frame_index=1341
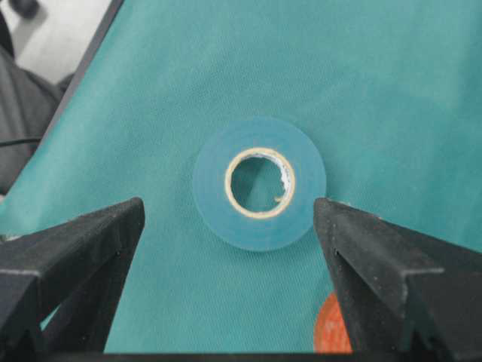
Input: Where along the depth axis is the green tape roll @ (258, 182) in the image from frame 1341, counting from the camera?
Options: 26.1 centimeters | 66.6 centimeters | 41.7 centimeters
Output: 26.1 centimeters
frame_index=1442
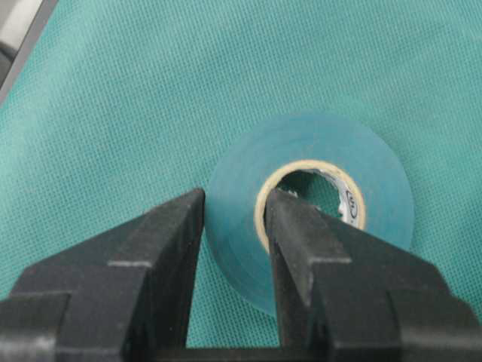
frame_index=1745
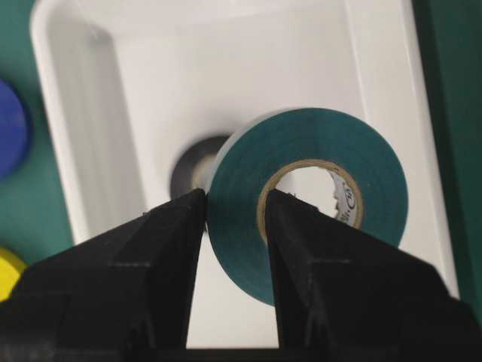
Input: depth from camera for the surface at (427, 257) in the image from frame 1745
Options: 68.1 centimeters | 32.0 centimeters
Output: 32.0 centimeters
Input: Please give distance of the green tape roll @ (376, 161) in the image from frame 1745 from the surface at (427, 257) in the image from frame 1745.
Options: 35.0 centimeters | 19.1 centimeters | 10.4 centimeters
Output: 19.1 centimeters
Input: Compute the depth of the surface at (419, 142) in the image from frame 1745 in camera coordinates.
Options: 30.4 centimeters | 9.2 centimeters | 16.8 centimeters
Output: 30.4 centimeters
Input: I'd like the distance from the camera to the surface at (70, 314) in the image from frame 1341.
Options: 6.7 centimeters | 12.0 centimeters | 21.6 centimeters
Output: 12.0 centimeters
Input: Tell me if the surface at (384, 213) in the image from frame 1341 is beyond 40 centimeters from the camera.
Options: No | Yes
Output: No
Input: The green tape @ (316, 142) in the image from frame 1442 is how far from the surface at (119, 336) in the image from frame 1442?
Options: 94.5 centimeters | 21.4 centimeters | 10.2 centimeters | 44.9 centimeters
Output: 10.2 centimeters
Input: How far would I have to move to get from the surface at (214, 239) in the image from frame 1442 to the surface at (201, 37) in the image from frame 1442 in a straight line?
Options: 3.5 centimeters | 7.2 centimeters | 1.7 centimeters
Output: 7.2 centimeters
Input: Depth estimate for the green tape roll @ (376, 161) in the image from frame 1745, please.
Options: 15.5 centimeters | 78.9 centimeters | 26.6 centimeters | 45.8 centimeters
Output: 15.5 centimeters
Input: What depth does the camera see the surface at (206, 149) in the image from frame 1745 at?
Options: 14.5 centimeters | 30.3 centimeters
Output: 30.3 centimeters
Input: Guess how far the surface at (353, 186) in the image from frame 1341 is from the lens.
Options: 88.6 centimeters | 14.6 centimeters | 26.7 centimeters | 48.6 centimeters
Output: 26.7 centimeters
